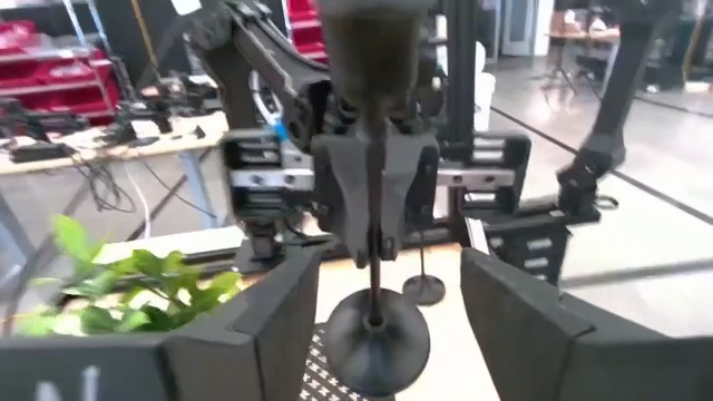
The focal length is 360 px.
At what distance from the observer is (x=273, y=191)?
0.763 feet

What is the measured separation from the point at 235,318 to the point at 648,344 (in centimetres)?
6.2

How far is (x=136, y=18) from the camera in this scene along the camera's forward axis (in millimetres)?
4264

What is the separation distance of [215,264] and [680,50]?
19.004 ft

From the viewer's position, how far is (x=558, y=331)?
0.061 meters

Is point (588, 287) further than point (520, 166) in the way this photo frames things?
Yes

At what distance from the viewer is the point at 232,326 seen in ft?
0.203

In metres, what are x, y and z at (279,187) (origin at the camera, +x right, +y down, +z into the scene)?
(-0.052, -0.011, 0.232)

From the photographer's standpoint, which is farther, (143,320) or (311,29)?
(311,29)

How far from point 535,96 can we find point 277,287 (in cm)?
568.8

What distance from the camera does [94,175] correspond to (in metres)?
1.898

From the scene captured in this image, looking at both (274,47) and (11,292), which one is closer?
(274,47)

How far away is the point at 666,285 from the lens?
1694 mm

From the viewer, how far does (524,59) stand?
548.2 centimetres

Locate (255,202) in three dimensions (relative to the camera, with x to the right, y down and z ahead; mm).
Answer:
(-68, -1, 235)

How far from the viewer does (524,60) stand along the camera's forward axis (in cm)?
547.4

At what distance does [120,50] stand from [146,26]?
44.3cm

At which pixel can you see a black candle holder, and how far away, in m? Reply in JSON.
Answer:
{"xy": [378, 335], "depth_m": 0.235}
